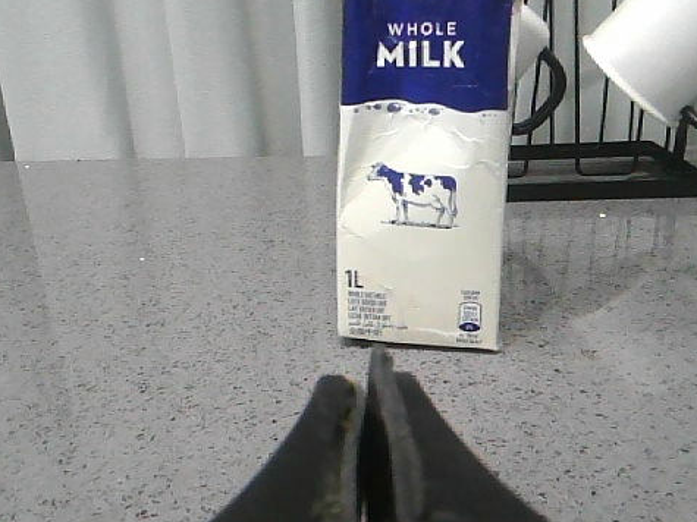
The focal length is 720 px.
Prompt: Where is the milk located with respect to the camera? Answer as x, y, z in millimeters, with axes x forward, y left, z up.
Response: (288, -26, 78)

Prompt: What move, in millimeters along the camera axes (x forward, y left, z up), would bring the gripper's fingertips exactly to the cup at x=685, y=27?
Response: (349, -207, 182)

